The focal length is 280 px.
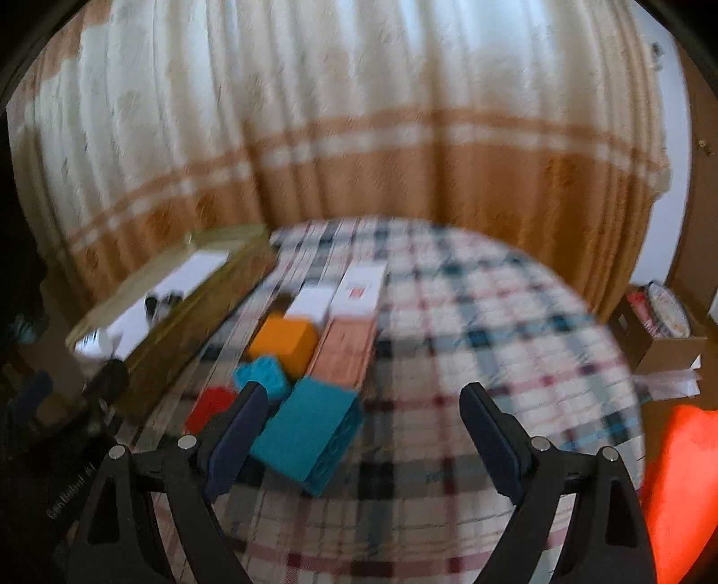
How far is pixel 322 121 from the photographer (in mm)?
372

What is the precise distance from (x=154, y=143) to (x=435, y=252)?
27.26 inches

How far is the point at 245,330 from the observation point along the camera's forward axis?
26.5 cm

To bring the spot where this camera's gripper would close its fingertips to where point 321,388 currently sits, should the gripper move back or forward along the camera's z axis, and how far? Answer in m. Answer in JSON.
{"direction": "forward", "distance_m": 0.031}

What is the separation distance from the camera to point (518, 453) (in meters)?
0.063

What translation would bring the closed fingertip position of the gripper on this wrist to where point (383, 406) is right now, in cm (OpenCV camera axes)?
(1.3, 3.0, 5.0)

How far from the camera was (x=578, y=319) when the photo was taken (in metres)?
0.197

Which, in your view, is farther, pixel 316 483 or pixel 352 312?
pixel 352 312

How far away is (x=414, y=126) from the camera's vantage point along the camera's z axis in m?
0.348

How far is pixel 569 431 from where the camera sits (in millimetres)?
125

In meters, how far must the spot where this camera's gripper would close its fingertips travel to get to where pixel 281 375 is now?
0.063

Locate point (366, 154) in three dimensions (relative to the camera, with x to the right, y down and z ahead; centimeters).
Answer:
(0.8, -26.3, 41.5)

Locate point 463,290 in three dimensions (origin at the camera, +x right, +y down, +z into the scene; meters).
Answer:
(0.102, -0.019, 0.264)

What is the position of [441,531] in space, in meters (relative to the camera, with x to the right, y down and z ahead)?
(0.041, 0.114, 0.103)

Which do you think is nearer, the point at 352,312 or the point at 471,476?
the point at 471,476

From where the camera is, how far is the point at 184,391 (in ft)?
0.672

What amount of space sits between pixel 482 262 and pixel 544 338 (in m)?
0.129

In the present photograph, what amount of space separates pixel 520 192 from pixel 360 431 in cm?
55.3

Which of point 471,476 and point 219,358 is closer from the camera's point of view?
point 471,476

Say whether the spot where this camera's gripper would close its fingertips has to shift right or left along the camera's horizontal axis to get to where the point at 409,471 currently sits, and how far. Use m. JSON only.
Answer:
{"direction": "right", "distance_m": 0.026}

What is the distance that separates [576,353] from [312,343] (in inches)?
8.39

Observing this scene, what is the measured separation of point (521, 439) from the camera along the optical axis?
0.068 m

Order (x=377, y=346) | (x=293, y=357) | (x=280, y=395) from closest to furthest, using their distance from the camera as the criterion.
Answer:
(x=280, y=395)
(x=293, y=357)
(x=377, y=346)

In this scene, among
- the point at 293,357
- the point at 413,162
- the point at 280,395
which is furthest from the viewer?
the point at 413,162

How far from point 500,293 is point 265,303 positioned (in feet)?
0.826

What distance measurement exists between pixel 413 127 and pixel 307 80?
0.198 m

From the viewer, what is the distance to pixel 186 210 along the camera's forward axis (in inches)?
18.16
